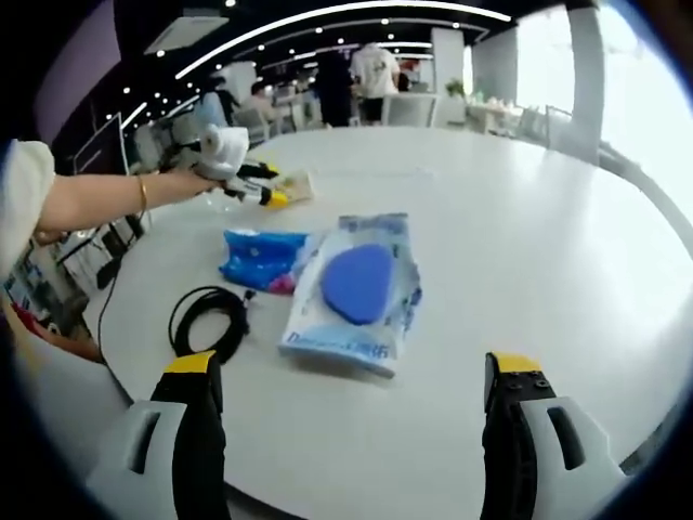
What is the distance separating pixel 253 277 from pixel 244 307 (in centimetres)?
4.6

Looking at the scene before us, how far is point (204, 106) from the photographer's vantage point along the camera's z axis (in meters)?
1.851

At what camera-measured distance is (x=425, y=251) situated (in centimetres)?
28.4

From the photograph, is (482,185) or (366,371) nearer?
(366,371)

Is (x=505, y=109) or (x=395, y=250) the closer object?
(x=395, y=250)

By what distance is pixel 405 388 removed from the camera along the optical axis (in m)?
0.164

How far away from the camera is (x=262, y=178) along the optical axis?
394 mm

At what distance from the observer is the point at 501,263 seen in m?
0.252

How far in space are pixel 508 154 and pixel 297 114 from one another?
3.572 meters

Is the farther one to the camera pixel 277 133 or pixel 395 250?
pixel 277 133

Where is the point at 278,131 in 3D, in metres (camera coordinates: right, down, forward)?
(-0.967, -1.657, 2.648)

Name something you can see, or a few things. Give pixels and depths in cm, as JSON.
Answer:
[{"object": "wipes packet", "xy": [323, 334], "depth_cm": 19.9}]

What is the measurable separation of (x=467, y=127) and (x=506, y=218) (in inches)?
175.47

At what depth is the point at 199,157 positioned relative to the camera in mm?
254

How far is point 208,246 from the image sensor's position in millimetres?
352

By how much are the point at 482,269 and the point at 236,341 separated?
29.2 cm

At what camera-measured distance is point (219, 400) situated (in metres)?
0.074

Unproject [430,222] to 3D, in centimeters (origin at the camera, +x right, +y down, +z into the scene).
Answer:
(12.0, -5.0, 33.1)
